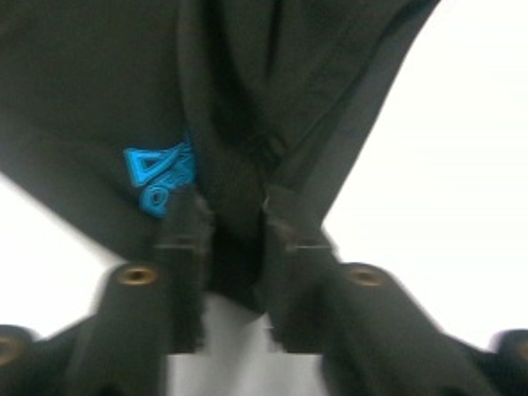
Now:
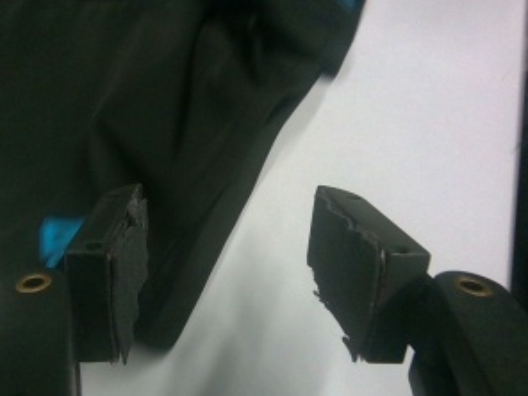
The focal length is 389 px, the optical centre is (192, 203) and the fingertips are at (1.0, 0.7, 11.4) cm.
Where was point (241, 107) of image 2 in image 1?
[348, 19]
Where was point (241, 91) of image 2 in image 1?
out of view
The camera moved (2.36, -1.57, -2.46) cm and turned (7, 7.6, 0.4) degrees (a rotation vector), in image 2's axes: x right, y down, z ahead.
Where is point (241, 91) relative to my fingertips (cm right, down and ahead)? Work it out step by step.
Match in image 1: out of view, so can't triangulate
Depth ≈ 21.1 cm
Right of the camera = (x - centre x) · depth / focal length = (241 - 192) · 21.1 / 389 = 2.7 cm
Down from the camera = (y - centre y) · depth / focal length = (91 - 203) · 21.1 / 389 = -6.1 cm
Offset = (right, down, depth) - fingertips = (2.7, -6.1, 21.1) - (1.0, 0.7, 11.4) = (1.7, -6.8, 9.7) cm
Between the fingers? no
